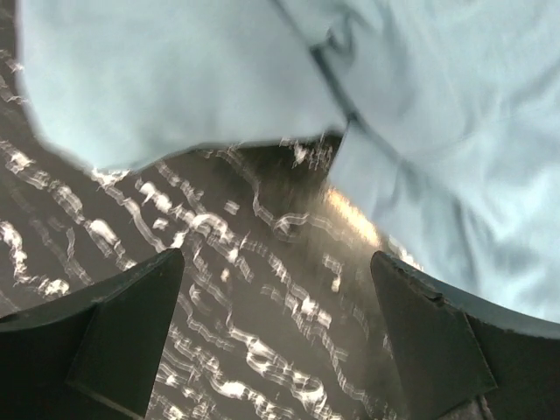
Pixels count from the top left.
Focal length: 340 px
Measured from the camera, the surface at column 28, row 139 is 29.7 cm away.
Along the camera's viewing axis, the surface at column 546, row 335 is 6.0 cm out.
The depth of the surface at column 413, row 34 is 16.8 cm.
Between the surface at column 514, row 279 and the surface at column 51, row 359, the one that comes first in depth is the surface at column 51, row 359.
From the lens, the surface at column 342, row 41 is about 17.3 cm away.
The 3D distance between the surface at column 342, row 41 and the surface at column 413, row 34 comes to 3.5 cm.
